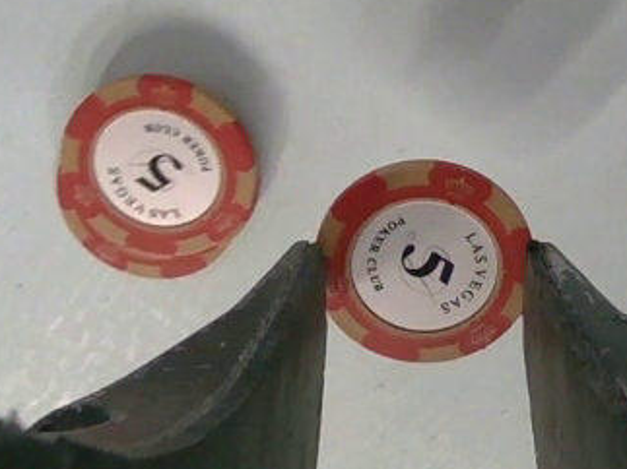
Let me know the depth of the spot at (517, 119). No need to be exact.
17 cm
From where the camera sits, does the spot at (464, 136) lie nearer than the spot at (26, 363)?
yes
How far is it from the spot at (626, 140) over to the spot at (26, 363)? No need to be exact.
15 cm
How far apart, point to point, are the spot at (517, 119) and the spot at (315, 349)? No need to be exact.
8 cm
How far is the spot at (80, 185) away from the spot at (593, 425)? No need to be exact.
13 cm
